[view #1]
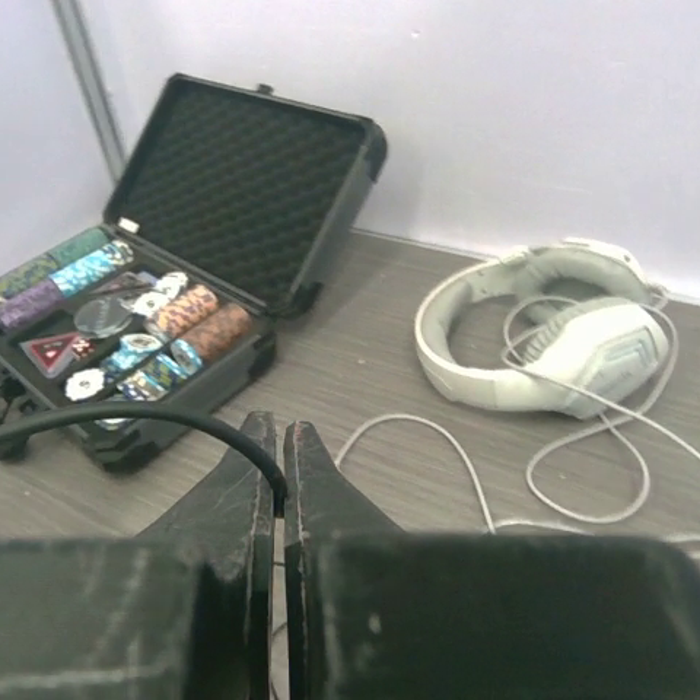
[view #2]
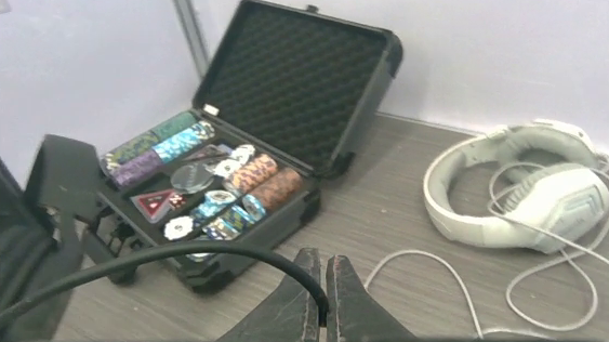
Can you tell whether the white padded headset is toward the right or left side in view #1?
right
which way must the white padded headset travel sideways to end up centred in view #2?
left
